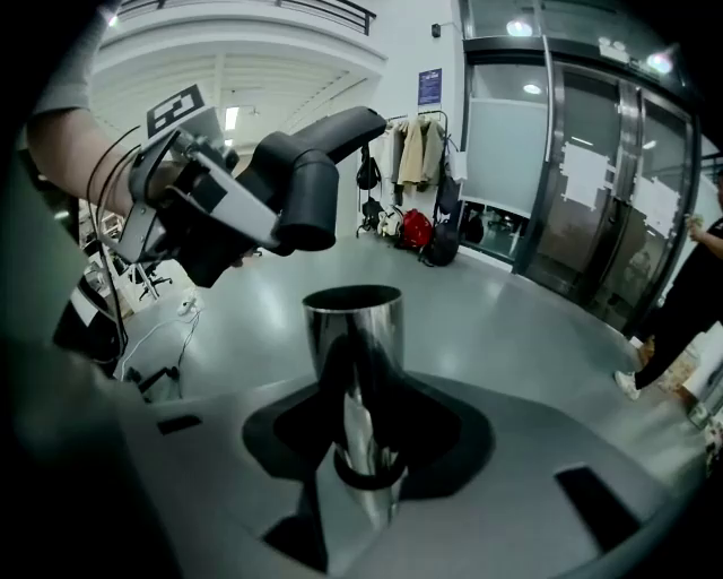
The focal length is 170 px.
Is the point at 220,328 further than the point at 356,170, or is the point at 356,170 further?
the point at 356,170

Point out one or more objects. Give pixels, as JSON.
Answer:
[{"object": "chrome wand", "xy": [351, 329]}]

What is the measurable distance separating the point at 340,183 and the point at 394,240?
4.114 feet

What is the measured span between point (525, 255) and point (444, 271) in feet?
3.41

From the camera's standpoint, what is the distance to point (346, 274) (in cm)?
151.9

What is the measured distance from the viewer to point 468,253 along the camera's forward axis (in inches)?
79.06

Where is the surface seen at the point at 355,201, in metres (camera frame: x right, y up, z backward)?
(-0.207, 1.440, -2.678)

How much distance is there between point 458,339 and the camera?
0.93m

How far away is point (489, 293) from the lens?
131.6 centimetres

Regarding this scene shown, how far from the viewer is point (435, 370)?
0.77 m

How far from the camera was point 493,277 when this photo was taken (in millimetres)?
1557

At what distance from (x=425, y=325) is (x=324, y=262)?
45.41 inches

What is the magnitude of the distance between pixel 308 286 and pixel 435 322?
98.9 cm

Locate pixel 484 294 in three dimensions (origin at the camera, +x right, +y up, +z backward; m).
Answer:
(1.005, -0.059, -1.307)

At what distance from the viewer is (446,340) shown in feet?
3.02

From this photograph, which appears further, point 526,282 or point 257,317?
point 526,282

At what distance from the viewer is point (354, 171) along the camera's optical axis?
2.42m

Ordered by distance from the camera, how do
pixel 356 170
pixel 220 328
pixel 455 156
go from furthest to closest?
1. pixel 356 170
2. pixel 455 156
3. pixel 220 328
